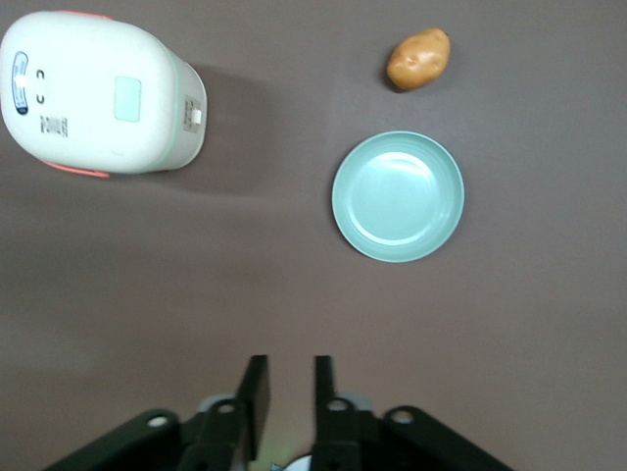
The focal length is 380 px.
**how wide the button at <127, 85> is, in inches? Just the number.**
1.1

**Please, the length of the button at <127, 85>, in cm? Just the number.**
4.4

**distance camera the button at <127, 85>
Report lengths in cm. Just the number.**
39.5

